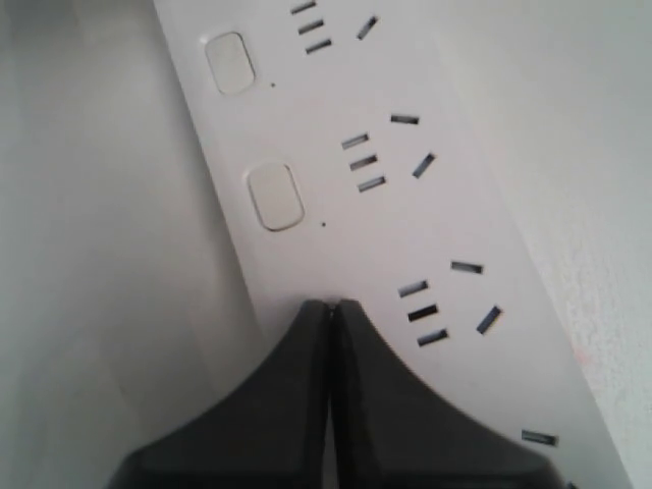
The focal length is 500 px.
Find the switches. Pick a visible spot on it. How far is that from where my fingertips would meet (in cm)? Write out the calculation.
Where the fingertips would meet: at (331, 363), depth ~ 12.0 cm
Switches: at (276, 196), depth ~ 13.7 cm
Forward = object depth - fingertip depth = 13.7 - 12.0 = 1.7 cm
Right of the fingertips ~ -1.5 cm
Down from the fingertips ~ -4.1 cm
Straight-line distance = sqrt(forward**2 + right**2 + down**2) = sqrt(1.7**2 + (-1.5)**2 + (-4.1)**2) = 4.7 cm
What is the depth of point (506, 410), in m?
0.124
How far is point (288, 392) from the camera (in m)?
0.076
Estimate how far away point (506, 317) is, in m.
0.127
